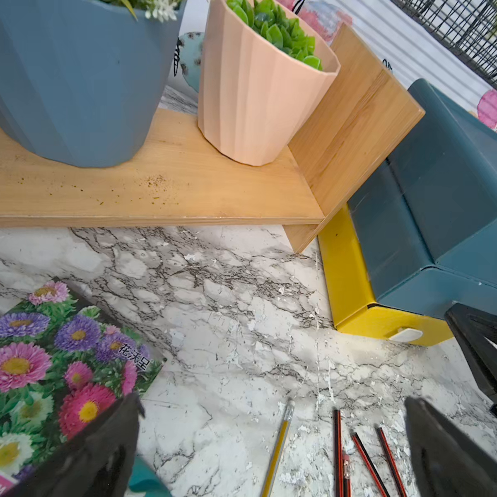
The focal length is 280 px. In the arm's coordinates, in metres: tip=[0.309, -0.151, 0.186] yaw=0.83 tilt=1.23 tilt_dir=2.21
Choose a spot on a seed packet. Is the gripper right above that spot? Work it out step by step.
Seed packet: at (10, 379)
Spot straight below the gripper: (159, 467)
Offset right in the picture ≈ -0.109 m
Offset up in the picture ≈ 0.038 m
Picture right, in the arm's axes = (cos(yaw), sin(yaw)) = (cos(0.83), sin(0.83)) = (0.675, 0.738)
Picture up, in the arm's axes = (-sin(yaw), cos(yaw)) = (-0.738, 0.675)
Move = offset right × picture right + offset up × picture up = -0.109 × (0.675, 0.738) + 0.038 × (-0.738, 0.675) = (-0.102, -0.055) m
New position = tip + move = (0.309, -0.151) + (-0.102, -0.055) = (0.207, -0.206) m
Distance to move = √((-0.102)² + (-0.055)²) = 0.116 m
Lined up (within 0.02 m)? 0.116 ≥ 0.02, so no
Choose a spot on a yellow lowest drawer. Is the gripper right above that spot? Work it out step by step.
Yellow lowest drawer: at (355, 279)
Spot straight below the gripper: (159, 467)
Offset right in the picture ≈ 0.168 m
Offset up in the picture ≈ 0.172 m
Picture right, in the arm's axes = (cos(yaw), sin(yaw)) = (cos(0.83), sin(0.83)) = (0.675, 0.738)
Picture up, in the arm's axes = (-sin(yaw), cos(yaw)) = (-0.738, 0.675)
Move = offset right × picture right + offset up × picture up = 0.168 × (0.675, 0.738) + 0.172 × (-0.738, 0.675) = (-0.014, 0.240) m
New position = tip + move = (0.309, -0.151) + (-0.014, 0.240) = (0.295, 0.089) m
Distance to move = √((-0.014)² + 0.240²) = 0.240 m
Lined up (within 0.02 m)? 0.240 ≥ 0.02, so no
